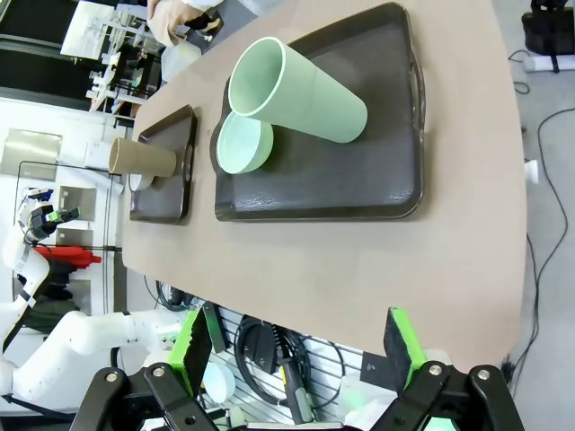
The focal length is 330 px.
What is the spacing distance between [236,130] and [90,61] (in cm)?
399.1

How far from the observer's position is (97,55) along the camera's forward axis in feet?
8.195

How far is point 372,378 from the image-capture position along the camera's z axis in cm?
51.5

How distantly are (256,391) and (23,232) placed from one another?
0.797 m

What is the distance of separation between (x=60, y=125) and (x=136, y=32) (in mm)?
1841

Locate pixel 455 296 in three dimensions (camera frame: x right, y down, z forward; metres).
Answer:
(0.174, 0.078, 0.310)

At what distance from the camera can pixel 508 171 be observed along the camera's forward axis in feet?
0.904

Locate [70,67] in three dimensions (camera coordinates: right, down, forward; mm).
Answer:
(-3084, -2170, 3444)

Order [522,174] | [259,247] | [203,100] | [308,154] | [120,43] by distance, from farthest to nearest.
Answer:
[120,43] > [203,100] > [259,247] > [308,154] > [522,174]

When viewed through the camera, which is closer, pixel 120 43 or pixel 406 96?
pixel 406 96

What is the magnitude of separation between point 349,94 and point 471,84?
14.5 centimetres

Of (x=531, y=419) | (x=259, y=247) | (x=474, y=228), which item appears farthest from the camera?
(x=531, y=419)

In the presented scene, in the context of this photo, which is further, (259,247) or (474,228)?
(259,247)

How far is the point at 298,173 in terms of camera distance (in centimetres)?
47.7

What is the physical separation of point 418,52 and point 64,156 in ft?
14.944

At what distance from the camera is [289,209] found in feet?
1.587

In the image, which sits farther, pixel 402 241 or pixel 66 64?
pixel 66 64

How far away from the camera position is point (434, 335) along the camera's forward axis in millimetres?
322

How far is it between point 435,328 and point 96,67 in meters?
3.965

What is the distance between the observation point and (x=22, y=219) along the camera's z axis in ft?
2.405

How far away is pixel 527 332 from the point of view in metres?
0.915

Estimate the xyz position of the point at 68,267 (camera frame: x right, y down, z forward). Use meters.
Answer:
(-2.816, 0.558, 3.437)

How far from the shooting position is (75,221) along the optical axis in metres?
3.693
